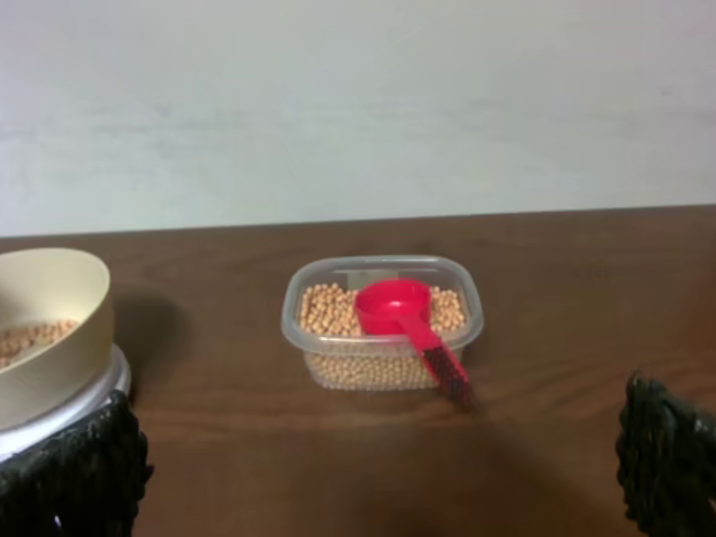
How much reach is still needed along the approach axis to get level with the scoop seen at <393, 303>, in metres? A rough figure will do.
about 0.30 metres
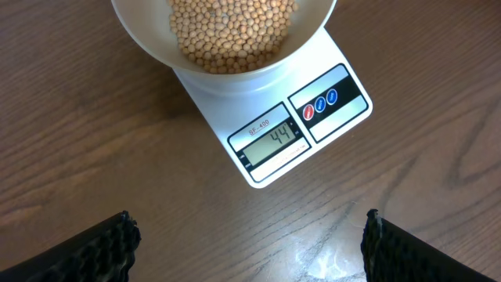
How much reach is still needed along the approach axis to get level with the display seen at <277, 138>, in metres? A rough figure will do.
about 0.16 metres
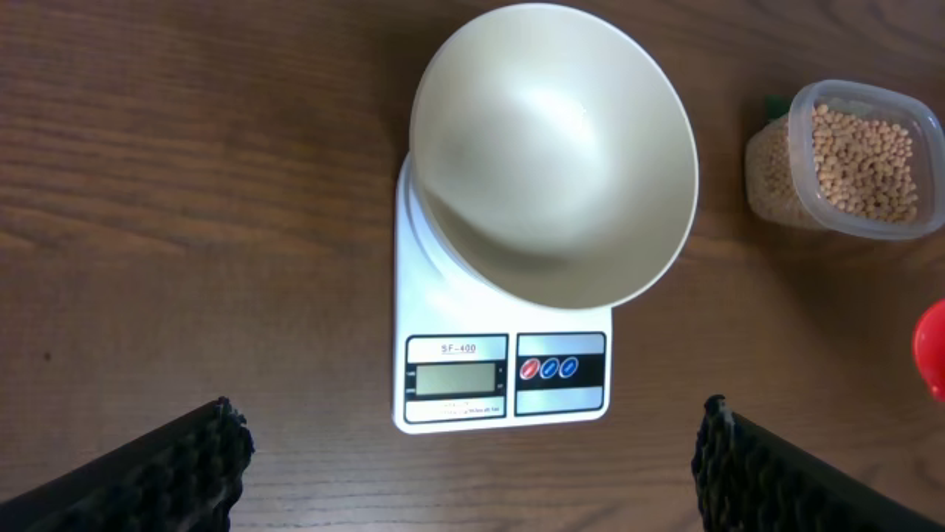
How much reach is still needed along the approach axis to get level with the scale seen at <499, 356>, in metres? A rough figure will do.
about 0.19 metres
